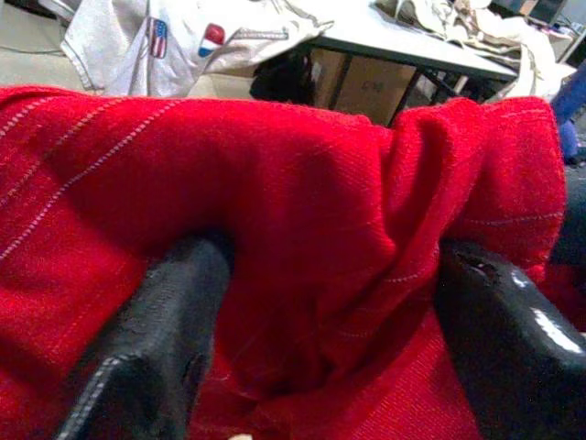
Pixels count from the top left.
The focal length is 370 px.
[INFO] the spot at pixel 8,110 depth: 0.082 m
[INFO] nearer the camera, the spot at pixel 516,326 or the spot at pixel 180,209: The spot at pixel 516,326
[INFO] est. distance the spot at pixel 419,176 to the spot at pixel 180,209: 0.056 m
